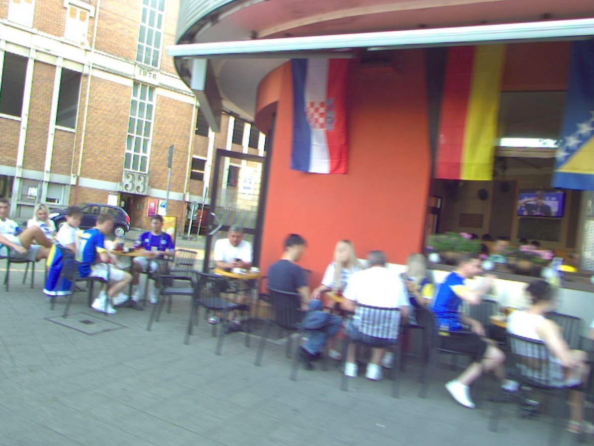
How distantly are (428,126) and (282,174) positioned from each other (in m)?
2.32

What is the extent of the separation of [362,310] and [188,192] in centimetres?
2775

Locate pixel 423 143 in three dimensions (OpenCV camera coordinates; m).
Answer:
(1.57, -0.94, 6.18)

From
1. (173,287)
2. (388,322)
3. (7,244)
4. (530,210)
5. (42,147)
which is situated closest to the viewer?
(388,322)

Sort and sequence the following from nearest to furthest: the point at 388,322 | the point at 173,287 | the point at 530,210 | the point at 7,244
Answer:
the point at 388,322
the point at 173,287
the point at 7,244
the point at 530,210

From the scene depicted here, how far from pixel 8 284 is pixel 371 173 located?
5.58 meters

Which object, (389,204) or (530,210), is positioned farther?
(530,210)

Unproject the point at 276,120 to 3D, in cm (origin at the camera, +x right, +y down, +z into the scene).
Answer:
(-31, -155, 784)

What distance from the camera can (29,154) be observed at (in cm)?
2573

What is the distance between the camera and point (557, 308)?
3.86 metres

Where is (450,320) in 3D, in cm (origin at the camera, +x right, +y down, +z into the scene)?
(144, 88, 464)

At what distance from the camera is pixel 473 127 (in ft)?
18.3

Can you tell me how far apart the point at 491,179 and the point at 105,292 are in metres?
4.98

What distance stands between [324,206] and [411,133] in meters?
1.46

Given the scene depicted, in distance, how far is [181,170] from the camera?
3085cm

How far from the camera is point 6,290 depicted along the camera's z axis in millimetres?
7079

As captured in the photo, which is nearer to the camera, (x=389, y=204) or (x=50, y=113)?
(x=389, y=204)

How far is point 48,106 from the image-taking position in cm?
2615

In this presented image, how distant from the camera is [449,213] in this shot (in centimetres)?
1579

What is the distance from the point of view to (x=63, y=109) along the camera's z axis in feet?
100

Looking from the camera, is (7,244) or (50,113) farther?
(50,113)

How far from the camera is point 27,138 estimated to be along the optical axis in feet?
84.2

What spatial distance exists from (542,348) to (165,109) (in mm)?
28989
